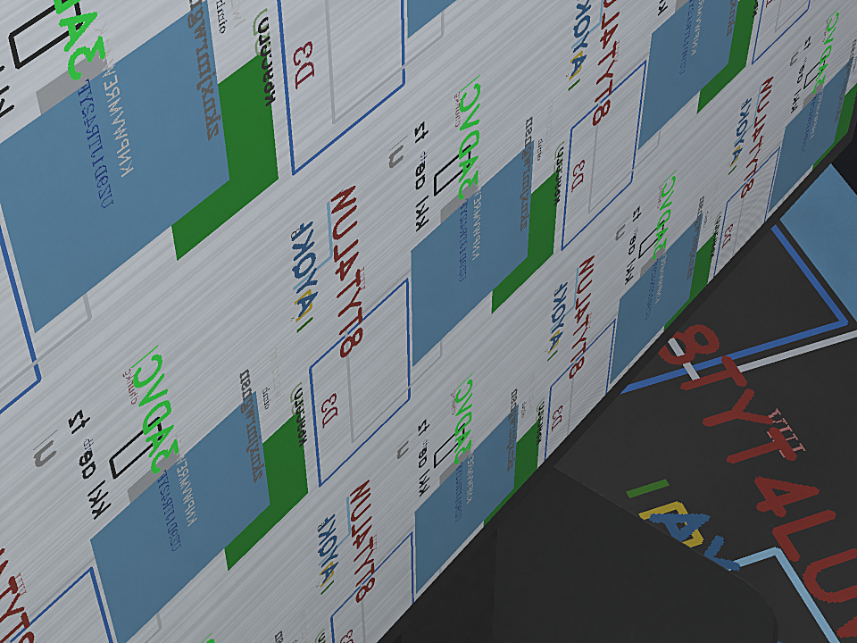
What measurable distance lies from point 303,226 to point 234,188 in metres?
0.032

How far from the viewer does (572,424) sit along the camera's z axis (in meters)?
0.573

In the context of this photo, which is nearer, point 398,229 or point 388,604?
point 398,229

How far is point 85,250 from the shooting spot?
30.5cm

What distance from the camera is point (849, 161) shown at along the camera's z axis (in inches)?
86.35

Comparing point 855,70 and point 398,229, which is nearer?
point 398,229

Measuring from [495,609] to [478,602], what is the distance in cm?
4.0

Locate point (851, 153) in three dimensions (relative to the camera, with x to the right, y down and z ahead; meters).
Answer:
(0.564, -0.224, 2.204)

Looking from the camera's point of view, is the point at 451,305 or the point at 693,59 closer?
the point at 451,305

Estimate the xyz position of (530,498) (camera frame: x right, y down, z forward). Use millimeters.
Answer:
(42, 73, 685)

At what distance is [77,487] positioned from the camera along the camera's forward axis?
1.116ft

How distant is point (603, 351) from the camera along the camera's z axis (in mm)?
563

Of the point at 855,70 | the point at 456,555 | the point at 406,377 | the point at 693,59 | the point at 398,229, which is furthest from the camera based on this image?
the point at 855,70

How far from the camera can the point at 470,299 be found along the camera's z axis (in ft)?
1.493

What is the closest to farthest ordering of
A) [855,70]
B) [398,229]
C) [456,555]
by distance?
[398,229], [456,555], [855,70]

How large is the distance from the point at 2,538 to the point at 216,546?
82mm

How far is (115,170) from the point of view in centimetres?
30.2

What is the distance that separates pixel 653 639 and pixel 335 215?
0.322 m

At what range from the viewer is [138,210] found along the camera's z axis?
31.3cm

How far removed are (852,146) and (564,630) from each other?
1.691 meters

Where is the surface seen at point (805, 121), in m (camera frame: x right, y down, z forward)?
(0.143, -0.076, 0.628)

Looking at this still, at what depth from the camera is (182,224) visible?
1.072ft

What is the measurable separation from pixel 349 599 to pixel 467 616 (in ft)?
0.435
